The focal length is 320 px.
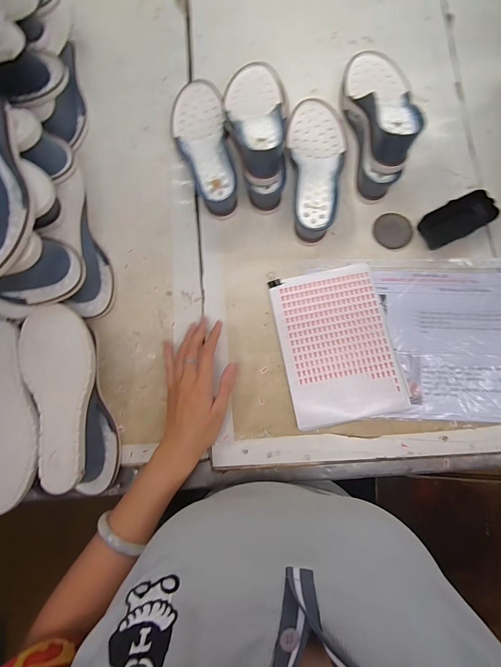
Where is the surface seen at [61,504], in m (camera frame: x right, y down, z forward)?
(-1.042, 0.945, 1.743)

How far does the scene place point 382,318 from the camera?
446 millimetres

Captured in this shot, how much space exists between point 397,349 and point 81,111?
0.633m

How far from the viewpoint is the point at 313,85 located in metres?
0.521

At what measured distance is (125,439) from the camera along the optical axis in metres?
0.450

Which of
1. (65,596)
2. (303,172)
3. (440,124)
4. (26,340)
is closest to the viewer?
(65,596)

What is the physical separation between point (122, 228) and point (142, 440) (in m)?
0.326

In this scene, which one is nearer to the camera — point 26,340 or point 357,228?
point 26,340

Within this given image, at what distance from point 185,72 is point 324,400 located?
589mm

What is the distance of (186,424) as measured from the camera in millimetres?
388

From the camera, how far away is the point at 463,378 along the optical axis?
0.431 metres

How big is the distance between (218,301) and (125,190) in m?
0.239

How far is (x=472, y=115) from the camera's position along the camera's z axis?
0.505 meters

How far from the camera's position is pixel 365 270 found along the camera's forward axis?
46.1 centimetres

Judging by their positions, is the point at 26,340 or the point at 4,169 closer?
the point at 4,169

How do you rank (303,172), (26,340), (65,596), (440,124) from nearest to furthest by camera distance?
(65,596), (26,340), (303,172), (440,124)

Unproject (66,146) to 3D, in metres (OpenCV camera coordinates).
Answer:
(-0.258, -0.262, 0.443)

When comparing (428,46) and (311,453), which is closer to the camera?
(311,453)

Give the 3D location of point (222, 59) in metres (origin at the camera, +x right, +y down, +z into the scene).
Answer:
(-0.047, -0.467, 0.539)

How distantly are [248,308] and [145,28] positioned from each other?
1.749ft

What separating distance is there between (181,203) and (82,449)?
1.242ft

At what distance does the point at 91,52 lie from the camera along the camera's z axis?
53.4cm

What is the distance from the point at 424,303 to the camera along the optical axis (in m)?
0.455
